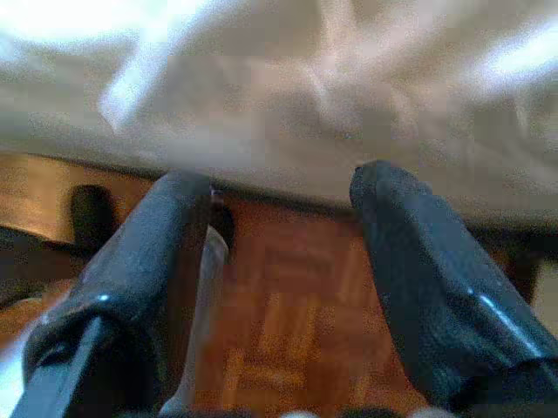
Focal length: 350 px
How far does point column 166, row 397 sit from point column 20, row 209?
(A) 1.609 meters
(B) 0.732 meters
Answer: B
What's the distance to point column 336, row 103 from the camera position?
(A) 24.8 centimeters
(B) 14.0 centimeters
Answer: B
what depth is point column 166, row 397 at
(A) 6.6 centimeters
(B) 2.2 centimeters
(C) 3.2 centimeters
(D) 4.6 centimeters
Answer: A
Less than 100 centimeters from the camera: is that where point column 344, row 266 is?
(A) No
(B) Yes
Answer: B
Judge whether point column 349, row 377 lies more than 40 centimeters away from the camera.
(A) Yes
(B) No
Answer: A
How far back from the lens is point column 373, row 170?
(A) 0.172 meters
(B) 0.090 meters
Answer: B
